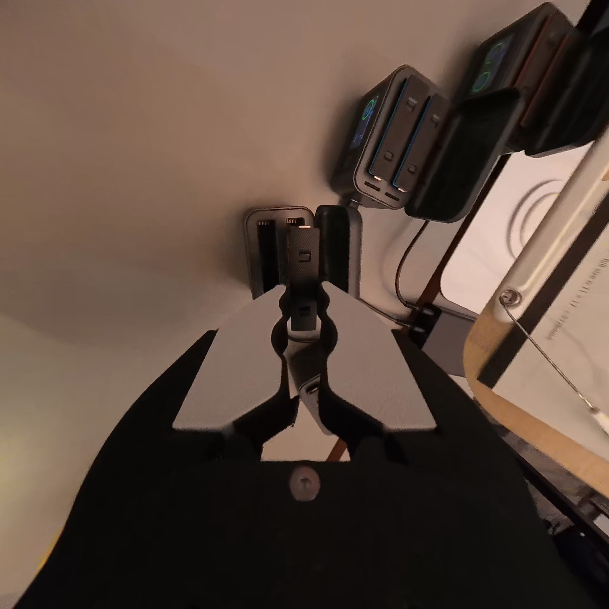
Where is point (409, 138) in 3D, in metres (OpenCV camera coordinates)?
(0.068, -0.107, 0.165)

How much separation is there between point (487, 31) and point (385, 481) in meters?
0.319

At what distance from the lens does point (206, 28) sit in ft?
0.532

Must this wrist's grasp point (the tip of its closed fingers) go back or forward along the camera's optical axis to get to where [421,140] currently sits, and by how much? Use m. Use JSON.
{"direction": "forward", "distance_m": 0.022}

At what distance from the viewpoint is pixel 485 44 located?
193mm

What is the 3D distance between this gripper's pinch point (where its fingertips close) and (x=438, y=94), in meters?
0.147

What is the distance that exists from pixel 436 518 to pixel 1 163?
0.274 m

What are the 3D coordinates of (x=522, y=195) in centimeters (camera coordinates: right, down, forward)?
(22.2, -11.1, 26.0)

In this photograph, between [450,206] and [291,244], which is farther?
[450,206]

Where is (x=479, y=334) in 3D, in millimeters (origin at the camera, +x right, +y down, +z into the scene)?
(130, 22, 190)

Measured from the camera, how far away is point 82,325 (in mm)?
206

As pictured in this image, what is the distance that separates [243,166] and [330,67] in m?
0.094

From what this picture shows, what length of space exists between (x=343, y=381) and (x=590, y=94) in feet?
0.807

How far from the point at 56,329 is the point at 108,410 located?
0.286ft

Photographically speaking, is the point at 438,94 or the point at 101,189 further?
the point at 101,189

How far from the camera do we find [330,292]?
0.383ft

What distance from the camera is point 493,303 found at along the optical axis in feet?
0.611

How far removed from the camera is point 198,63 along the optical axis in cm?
16.7

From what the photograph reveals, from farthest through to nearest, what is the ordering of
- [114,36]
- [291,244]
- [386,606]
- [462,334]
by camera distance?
[462,334] → [114,36] → [291,244] → [386,606]

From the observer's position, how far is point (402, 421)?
65 millimetres

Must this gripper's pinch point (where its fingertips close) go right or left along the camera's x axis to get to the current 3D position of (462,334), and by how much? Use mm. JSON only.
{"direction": "right", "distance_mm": 173}

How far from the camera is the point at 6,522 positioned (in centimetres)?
25.4

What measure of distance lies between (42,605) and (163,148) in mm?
217

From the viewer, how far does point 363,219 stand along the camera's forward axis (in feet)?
0.762

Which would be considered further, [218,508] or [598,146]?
[598,146]

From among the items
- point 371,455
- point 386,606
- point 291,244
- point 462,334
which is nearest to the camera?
point 386,606

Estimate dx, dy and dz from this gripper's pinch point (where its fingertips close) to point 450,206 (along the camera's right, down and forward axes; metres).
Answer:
(0.092, -0.053, 0.017)
